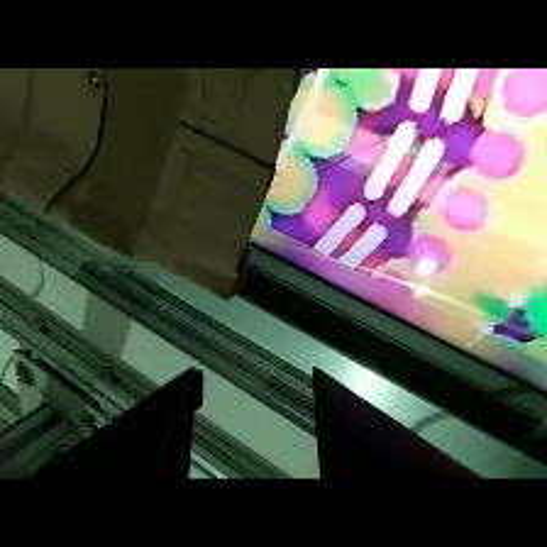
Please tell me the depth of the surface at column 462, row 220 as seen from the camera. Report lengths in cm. 23.2 cm.
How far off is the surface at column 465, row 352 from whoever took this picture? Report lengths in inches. 10.2 in.
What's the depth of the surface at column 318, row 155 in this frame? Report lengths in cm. 25.7 cm.
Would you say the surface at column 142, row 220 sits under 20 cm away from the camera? No.
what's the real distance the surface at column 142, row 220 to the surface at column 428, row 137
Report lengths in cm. 16.9 cm.
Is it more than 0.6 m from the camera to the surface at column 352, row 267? No.
